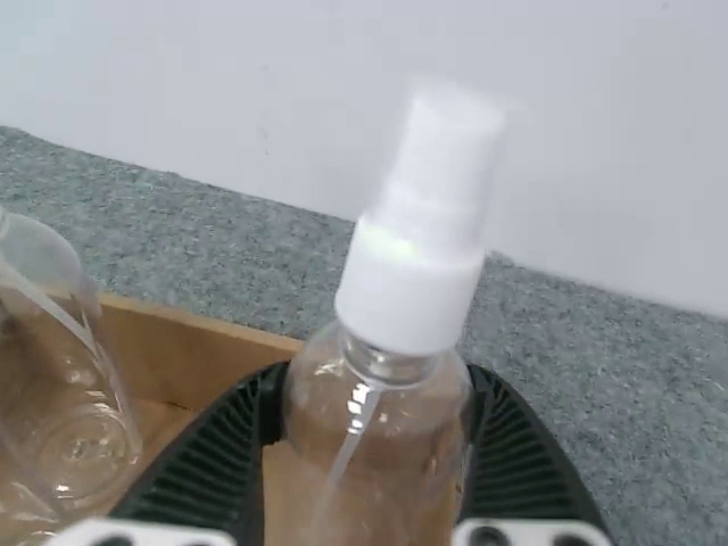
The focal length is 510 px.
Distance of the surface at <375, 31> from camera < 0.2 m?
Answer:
No
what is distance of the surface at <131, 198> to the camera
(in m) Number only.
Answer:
0.303
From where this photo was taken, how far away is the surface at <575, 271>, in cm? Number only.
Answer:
30.9
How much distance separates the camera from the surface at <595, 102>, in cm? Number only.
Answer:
23.8
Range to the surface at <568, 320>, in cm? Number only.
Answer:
28.0
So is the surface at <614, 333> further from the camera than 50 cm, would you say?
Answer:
No
